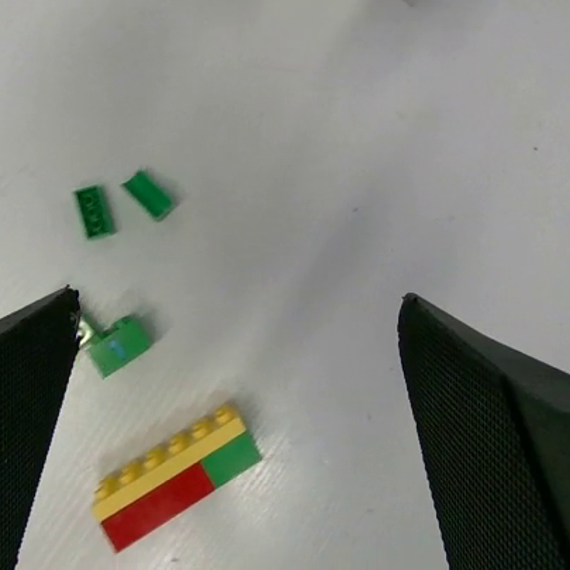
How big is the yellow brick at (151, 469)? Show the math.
Real size ≈ 9.3 cm
Edges: (93, 505), (238, 416)
Size in the image = √((238 − 93)² + (505 − 416)²) = 170 px
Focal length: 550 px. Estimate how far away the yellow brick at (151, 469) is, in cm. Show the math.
Depth = focal length × real size / size in the image = 550 × 9.3 / 170 = 30.1 cm
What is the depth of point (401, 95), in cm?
38.7
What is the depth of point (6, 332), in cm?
11.0
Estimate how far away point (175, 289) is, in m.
0.35
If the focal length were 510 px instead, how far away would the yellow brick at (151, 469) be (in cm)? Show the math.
Depth = focal length × real size / size in the image = 510 × 9.3 / 170 = 27.9 cm
